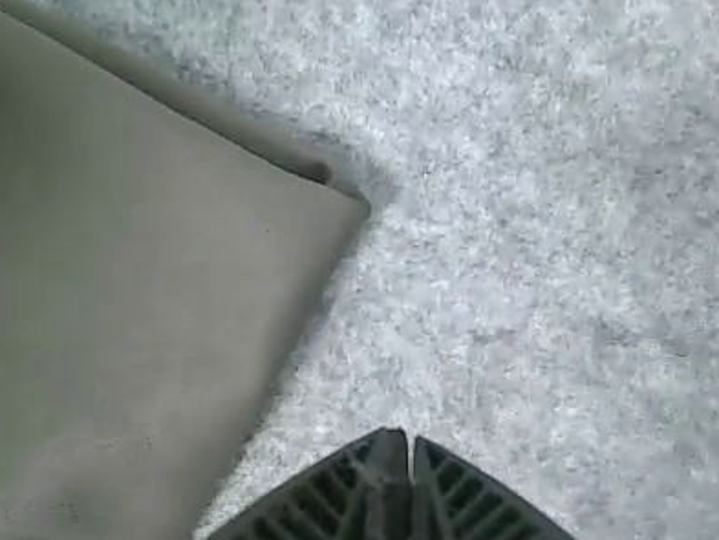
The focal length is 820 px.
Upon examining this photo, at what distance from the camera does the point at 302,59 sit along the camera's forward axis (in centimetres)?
19.9

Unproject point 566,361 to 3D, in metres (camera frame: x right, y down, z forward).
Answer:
(0.053, 0.023, 0.207)

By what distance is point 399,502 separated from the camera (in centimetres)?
12.0

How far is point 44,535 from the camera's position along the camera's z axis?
22.6 cm

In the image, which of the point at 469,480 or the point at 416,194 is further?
the point at 416,194

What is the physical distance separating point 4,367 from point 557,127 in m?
0.150

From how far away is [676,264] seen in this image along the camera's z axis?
7.85 inches

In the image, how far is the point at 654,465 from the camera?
0.210 m

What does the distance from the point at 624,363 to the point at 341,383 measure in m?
0.074

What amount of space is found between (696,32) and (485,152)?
0.184 ft

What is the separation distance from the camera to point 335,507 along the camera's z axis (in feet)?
0.383

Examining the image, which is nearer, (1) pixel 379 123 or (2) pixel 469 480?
(2) pixel 469 480

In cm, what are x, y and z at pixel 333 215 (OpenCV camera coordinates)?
(-0.6, -1.3, 20.5)

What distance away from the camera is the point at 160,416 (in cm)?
21.9

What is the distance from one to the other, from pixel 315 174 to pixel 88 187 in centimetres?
5.4

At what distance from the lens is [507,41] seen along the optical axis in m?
0.193

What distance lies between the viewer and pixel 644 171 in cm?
19.6

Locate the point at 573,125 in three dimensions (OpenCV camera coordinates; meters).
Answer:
(0.051, -0.035, 0.195)

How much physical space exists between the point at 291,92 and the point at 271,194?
2.5cm

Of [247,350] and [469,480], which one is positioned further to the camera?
[247,350]

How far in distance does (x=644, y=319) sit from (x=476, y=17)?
8.4 centimetres
